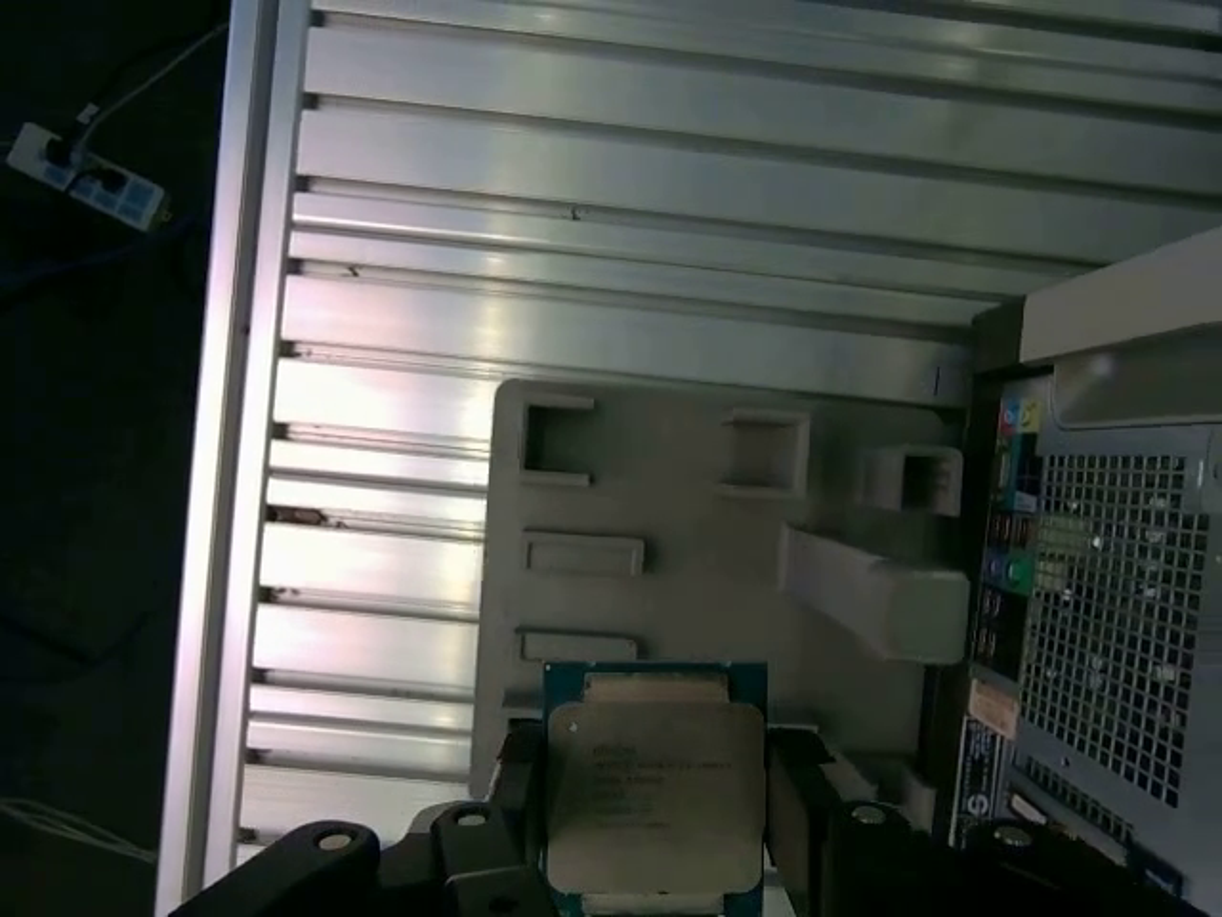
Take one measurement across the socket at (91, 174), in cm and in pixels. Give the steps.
Actual size ≈ 7.2 cm
Endpoints: (79, 199), (100, 156)
Size in pixels = √((100 - 79)² + (199 - 156)²) = 48 px
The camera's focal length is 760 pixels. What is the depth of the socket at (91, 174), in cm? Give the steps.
Distance from the camera = focal length × actual size / size in pixels = 760 × 7.2 / 48 = 114.0 cm
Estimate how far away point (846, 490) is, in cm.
36.4
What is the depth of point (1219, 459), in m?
0.23
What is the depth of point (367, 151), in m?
0.36
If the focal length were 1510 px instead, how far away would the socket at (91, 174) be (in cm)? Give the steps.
Distance from the camera = focal length × actual size / size in pixels = 1510 × 7.2 / 48 = 226.5 cm
